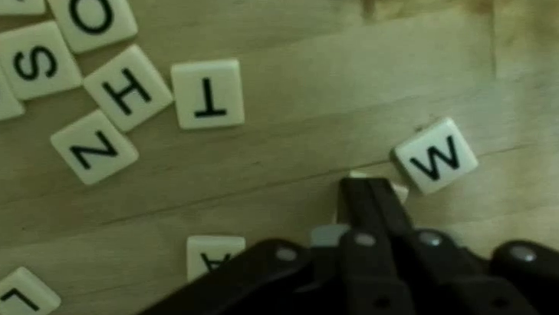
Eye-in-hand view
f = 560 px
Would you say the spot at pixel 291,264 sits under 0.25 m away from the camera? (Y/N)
Y
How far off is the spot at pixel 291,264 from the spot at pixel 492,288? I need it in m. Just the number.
0.038
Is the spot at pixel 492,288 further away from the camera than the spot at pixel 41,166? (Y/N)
N
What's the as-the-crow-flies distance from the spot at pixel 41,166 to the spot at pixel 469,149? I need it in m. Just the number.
0.129
